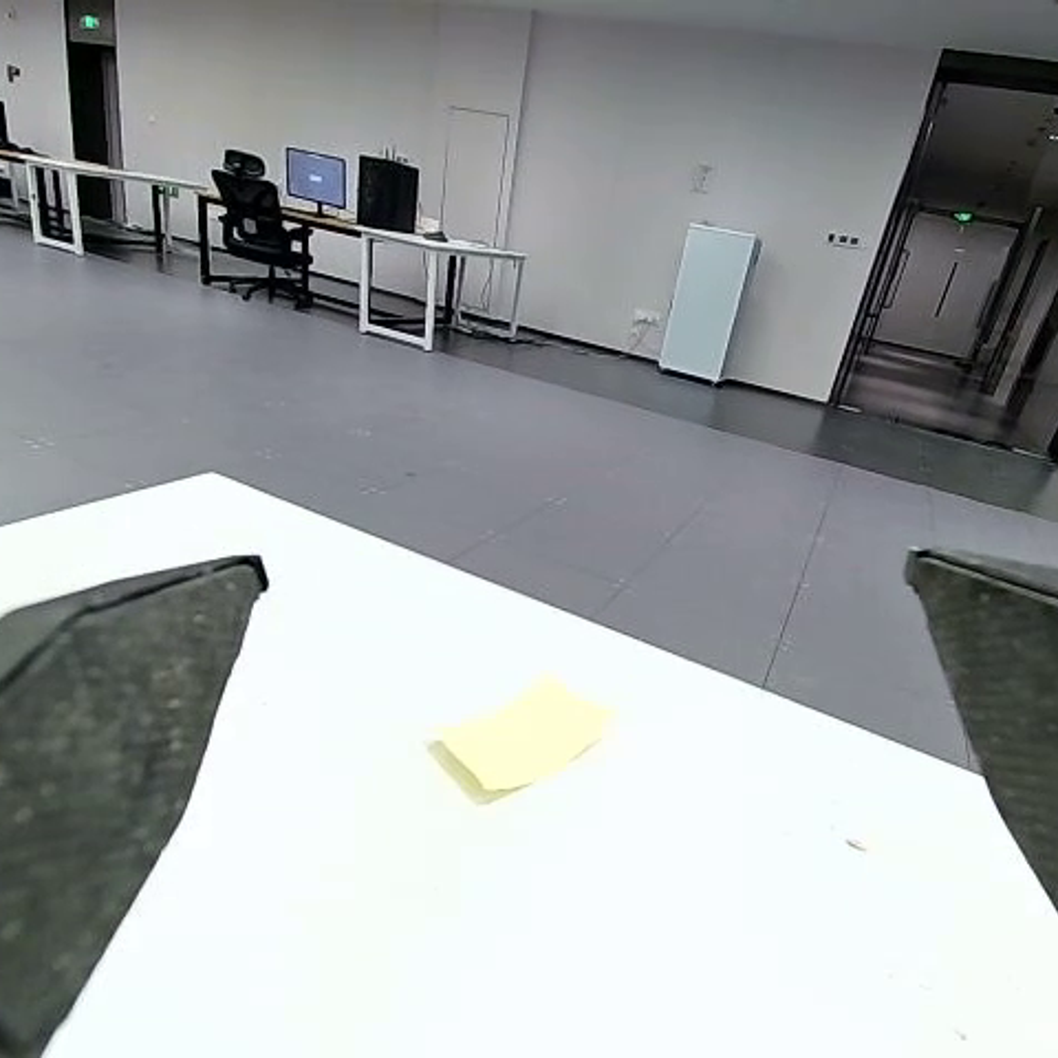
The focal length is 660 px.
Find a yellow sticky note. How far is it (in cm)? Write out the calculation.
Location: (527, 739)
Opposite edges: (467, 768), (590, 704)
Size in the image = √((590 − 467)² + (768 − 704)²) = 139 px
Actual size ≈ 7.5 cm
Depth = focal length × actual size / size in the image = 660 × 7.5 / 139 = 35.6 cm
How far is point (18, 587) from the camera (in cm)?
38.2
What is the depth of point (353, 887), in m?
0.254
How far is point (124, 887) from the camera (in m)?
0.069
